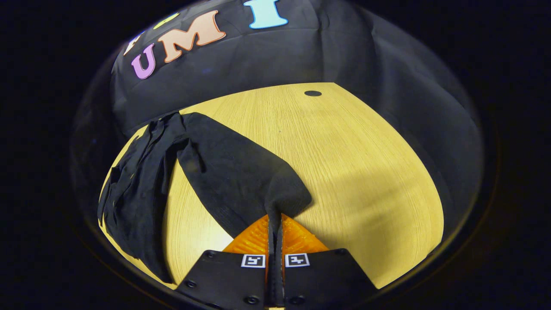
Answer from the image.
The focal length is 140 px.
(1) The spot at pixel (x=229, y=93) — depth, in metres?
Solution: approximately 0.569 m
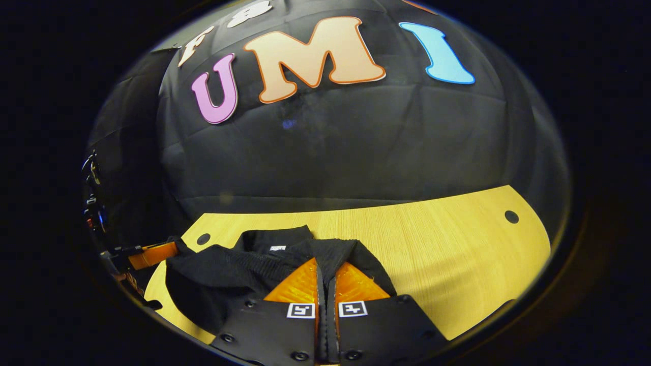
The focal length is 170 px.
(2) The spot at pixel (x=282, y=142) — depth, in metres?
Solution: approximately 0.470 m
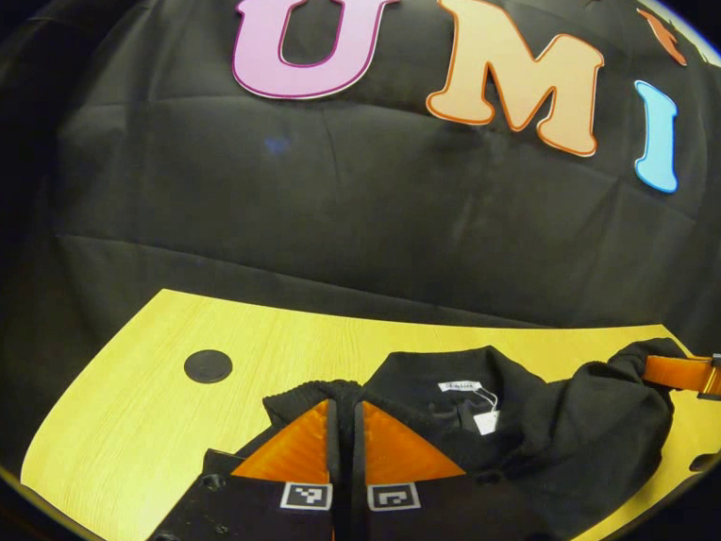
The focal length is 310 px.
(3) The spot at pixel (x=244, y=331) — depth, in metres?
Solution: approximately 0.326 m
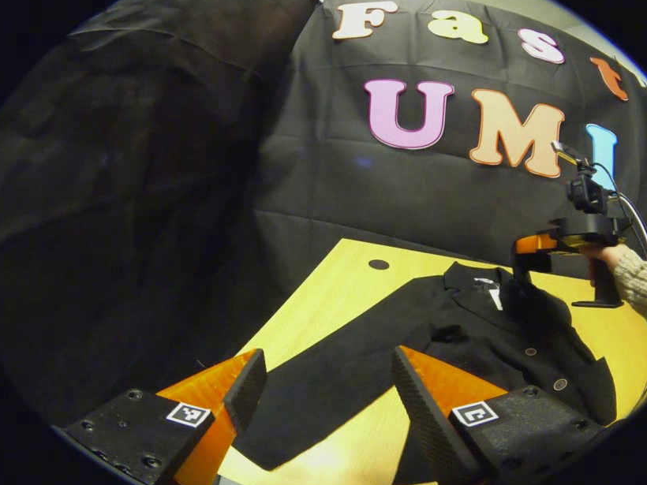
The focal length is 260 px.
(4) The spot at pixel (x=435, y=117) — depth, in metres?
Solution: approximately 0.657 m
